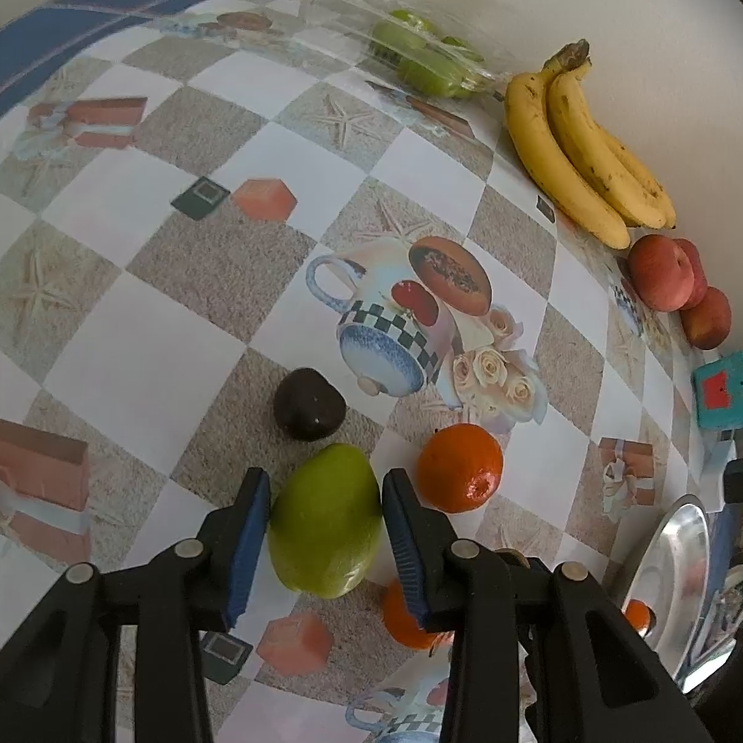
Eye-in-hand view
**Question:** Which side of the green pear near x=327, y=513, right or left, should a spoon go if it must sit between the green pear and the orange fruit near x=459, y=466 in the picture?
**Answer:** right

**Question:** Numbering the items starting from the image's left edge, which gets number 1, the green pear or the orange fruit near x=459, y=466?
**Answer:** the green pear

